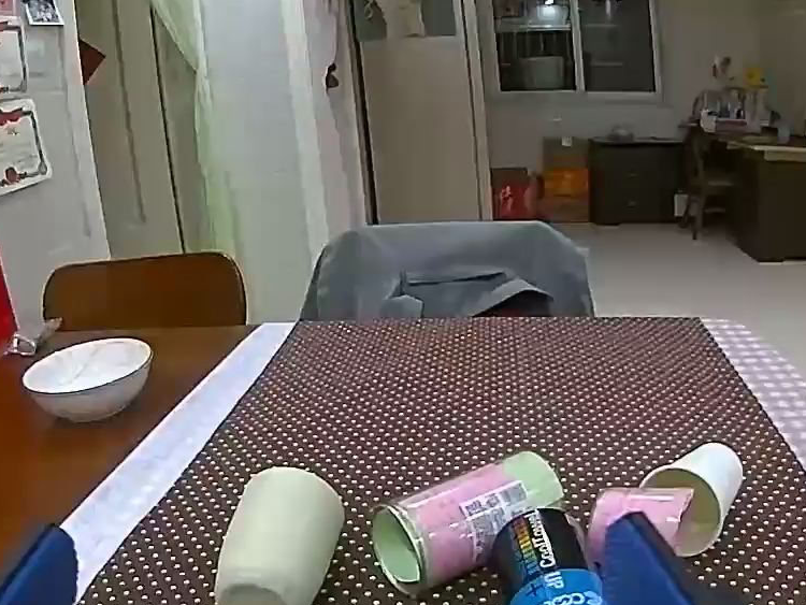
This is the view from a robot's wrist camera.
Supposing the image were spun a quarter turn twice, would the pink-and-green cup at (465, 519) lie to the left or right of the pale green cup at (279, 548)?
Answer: left
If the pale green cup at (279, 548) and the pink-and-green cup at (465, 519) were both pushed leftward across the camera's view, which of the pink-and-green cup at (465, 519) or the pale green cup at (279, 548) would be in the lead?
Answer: the pale green cup
